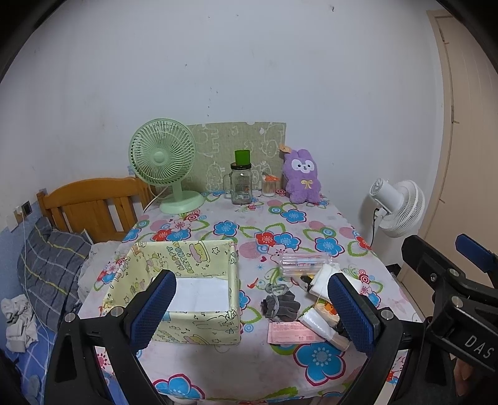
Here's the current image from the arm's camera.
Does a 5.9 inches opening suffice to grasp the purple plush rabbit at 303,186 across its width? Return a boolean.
True

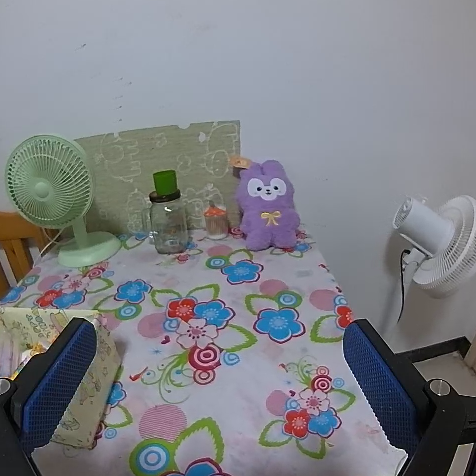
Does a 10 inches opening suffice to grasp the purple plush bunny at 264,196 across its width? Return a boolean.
True

